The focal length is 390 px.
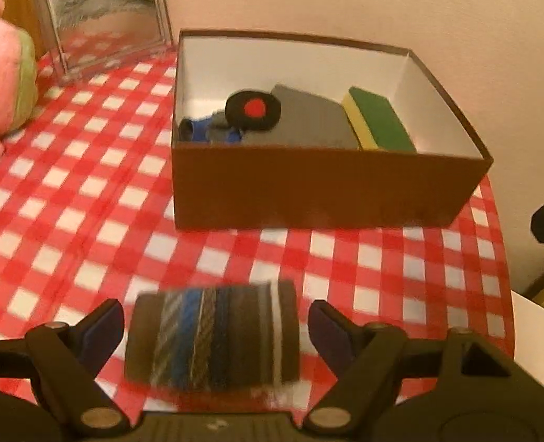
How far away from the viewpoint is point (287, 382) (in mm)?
283

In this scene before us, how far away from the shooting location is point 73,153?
17.58 inches

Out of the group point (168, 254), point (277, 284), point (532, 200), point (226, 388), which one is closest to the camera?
point (226, 388)

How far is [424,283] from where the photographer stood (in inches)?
16.03

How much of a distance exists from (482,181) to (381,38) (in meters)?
0.284

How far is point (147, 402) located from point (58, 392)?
0.850ft

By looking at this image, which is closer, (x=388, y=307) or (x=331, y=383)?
(x=331, y=383)

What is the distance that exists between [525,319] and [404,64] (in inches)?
26.80

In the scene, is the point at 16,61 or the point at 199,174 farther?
the point at 16,61

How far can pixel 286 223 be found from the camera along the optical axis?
0.415 metres

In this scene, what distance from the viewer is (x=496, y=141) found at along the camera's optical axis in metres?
0.670

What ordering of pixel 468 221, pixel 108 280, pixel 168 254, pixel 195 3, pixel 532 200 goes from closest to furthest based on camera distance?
pixel 108 280
pixel 168 254
pixel 468 221
pixel 195 3
pixel 532 200

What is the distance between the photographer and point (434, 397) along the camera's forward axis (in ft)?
0.218

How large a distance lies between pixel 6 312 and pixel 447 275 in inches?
18.59

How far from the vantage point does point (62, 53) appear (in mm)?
497

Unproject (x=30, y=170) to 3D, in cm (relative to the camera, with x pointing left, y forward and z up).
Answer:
(29.9, 41.7, 6.3)

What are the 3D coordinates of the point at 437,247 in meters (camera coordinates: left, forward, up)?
(-0.202, 0.441, -0.033)

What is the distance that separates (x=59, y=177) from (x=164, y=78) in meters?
0.255

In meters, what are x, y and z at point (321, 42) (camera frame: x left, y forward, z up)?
(-0.075, 0.499, 0.245)

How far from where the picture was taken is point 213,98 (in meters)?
0.549

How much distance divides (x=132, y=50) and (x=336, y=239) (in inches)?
17.90

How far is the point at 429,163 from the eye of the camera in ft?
1.200

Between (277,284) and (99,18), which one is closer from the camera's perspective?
(277,284)
